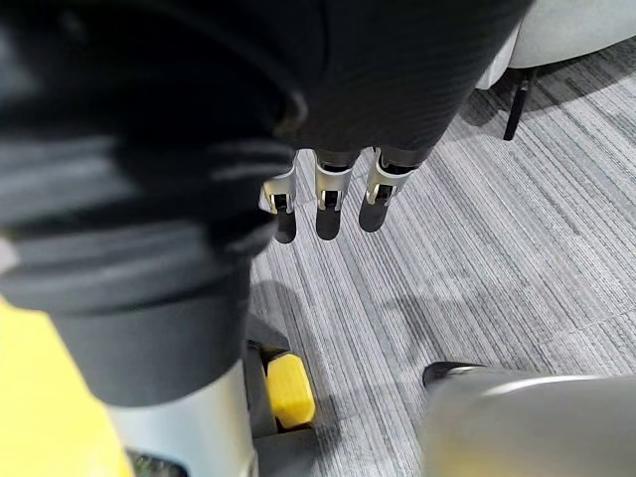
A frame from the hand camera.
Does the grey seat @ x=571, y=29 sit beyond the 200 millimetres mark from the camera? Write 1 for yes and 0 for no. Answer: 1
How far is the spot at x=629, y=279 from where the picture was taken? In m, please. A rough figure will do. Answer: 0.47 metres
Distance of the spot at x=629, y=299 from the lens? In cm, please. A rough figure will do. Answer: 46 centimetres
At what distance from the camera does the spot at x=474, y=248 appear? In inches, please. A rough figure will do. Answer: 22 inches
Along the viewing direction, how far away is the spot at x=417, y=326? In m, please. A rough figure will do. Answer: 0.55 metres
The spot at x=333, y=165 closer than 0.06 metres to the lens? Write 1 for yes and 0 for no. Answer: 0
